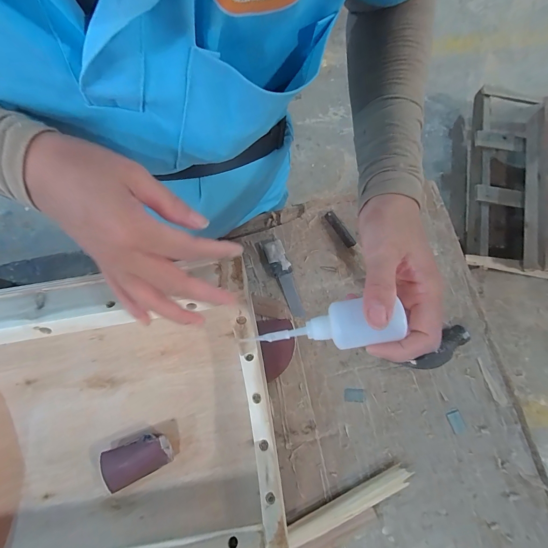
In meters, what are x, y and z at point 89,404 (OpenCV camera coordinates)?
(-0.220, 0.156, 0.361)

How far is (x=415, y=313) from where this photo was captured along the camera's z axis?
21.0 cm

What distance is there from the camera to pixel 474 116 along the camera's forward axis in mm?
1333

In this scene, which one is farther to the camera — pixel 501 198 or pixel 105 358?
pixel 501 198

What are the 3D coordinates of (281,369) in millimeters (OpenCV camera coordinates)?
(9, 117, 373)

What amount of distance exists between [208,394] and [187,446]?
0.214ft

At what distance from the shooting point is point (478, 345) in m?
0.388

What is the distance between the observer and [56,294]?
0.287 meters

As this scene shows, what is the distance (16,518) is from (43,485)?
0.039m

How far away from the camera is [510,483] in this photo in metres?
0.353

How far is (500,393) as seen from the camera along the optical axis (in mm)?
374

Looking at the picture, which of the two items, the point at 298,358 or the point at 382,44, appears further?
the point at 298,358

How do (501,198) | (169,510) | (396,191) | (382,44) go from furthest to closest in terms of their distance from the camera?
(501,198) → (169,510) → (382,44) → (396,191)

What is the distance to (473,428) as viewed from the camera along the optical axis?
0.367 meters

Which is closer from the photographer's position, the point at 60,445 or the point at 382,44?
the point at 382,44

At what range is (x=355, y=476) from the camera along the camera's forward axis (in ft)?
1.174

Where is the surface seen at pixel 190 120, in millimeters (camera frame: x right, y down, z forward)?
(-51, -95, 187)

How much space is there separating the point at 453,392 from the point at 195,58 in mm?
430

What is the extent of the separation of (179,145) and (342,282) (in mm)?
275

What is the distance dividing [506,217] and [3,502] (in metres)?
1.662

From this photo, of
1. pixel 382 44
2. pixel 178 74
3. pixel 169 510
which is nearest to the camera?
pixel 178 74

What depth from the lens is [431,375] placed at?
1.258 feet

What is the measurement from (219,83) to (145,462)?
374mm
